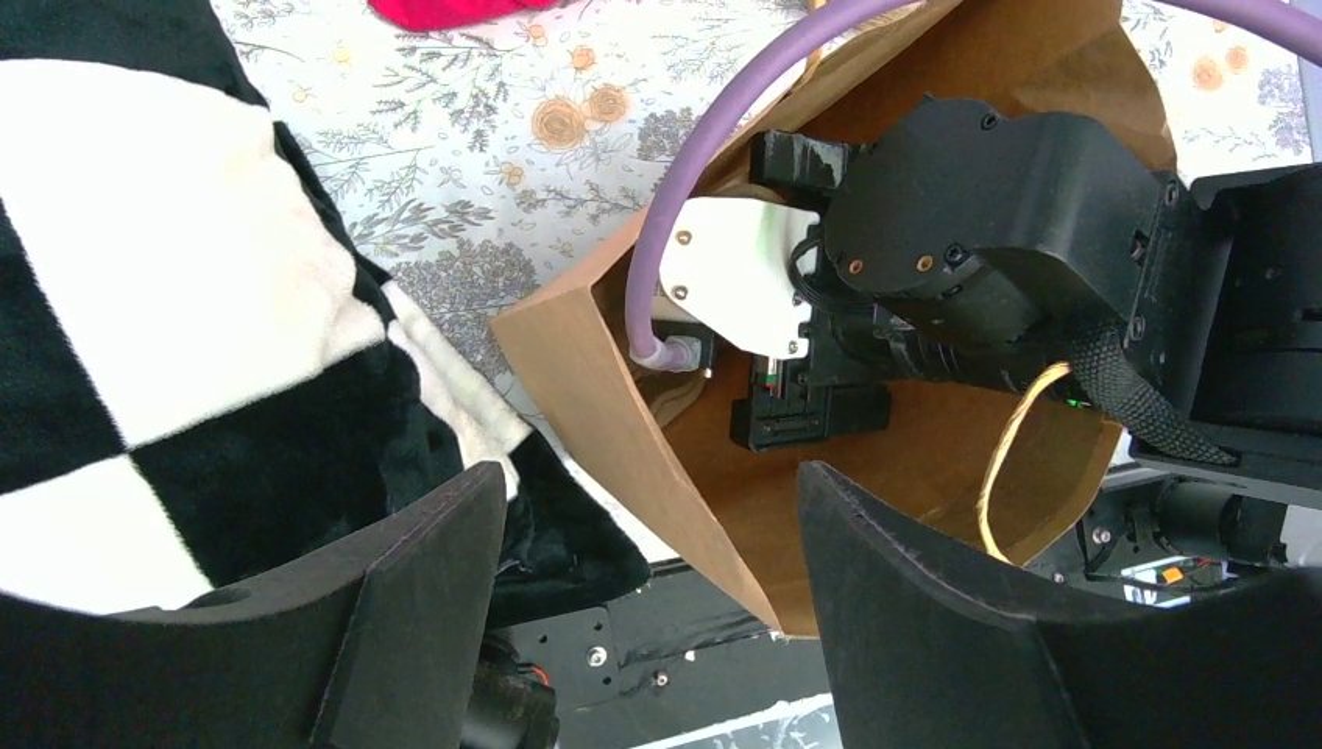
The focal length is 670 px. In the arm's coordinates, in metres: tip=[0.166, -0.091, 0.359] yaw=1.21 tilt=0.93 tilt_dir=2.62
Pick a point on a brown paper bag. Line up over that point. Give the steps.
Brown paper bag: at (1081, 61)
Going straight down, the gripper lands at: (557, 425)
Gap right in the picture ≈ 0.183 m
Gap up in the picture ≈ 0.148 m
Picture right, in the arm's axes = (cos(yaw), sin(yaw)) = (cos(1.21), sin(1.21)) = (0.353, 0.936)
Picture up, in the arm's axes = (-sin(yaw), cos(yaw)) = (-0.936, 0.353)
Move = gap right * picture right + gap up * picture up = 0.183 * (0.353, 0.936) + 0.148 * (-0.936, 0.353) = (-0.074, 0.224) m
Goal = tip + move = (0.166, -0.091) + (-0.074, 0.224) = (0.092, 0.133) m
Distance to move = sqrt((-0.074)^2 + 0.224^2) = 0.236 m
Already lined up (within 0.02 m)? 0.236 >= 0.02, so no
